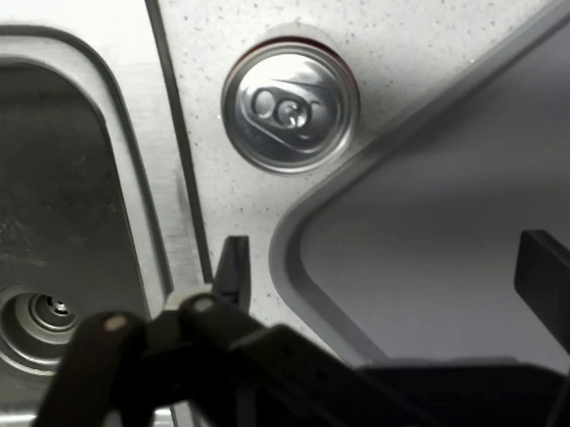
**Question:** Determine the additional camera distance of pixel (362,347) over pixel (564,103). Say it as you would aloud.
**Answer:** seven centimetres

**Question:** Check whether the distance from the camera to pixel (207,176) is below 70 centimetres. Write 1 for yes and 0 for no.
**Answer:** 1

**Question:** Tell me the distance from the camera to pixel (117,242). Say it as you would aloud.
**Answer:** forty-nine centimetres

**Question:** Could you estimate how far pixel (238,407) is from the camera? Say it as you would aloud.
**Answer:** ten centimetres

**Question:** Checking: how far is pixel (364,217) from my camera right now? Say it as you would aloud.
**Answer:** thirty-two centimetres

